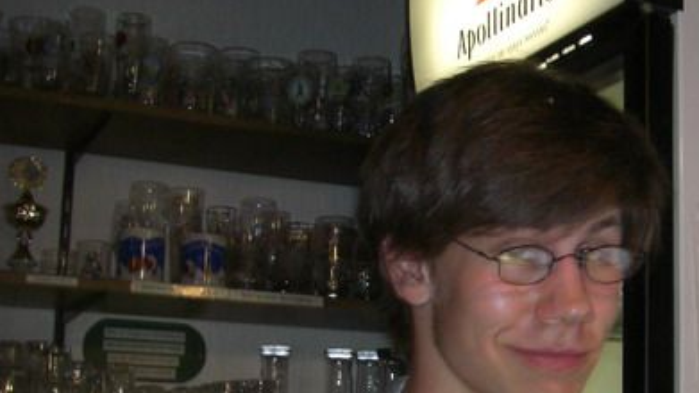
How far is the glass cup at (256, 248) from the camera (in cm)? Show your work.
Edge pixels: (259, 196), (249, 289)
Physical size ≈ 16.5 cm
Size in the image = √((259 - 249)² + (289 - 196)²) = 94 px
Focal length ≈ 1260 px
Distance = focal length · physical size / size in the image = 1260 · 16.5 / 94 = 221.2 cm
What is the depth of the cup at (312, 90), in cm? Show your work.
Edge pixels: (318, 49), (308, 127)
Physical size ≈ 14.1 cm
Size in the image = √((318 - 308)² + (127 - 49)²) = 79 px
Distance = focal length · physical size / size in the image = 1260 · 14.1 / 79 = 224.9 cm
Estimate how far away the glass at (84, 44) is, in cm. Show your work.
Edge pixels: (87, 6), (86, 93)
Physical size ≈ 14.5 cm
Size in the image = √((87 - 86)² + (93 - 6)²) = 87 px
Distance = focal length · physical size / size in the image = 1260 · 14.5 / 87 = 210.0 cm
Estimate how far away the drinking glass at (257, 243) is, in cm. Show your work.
Edge pixels: (260, 197), (250, 289)
Physical size ≈ 16.4 cm
Size in the image = √((260 - 250)² + (289 - 197)²) = 93 px
Distance = focal length · physical size / size in the image = 1260 · 16.4 / 93 = 222.2 cm
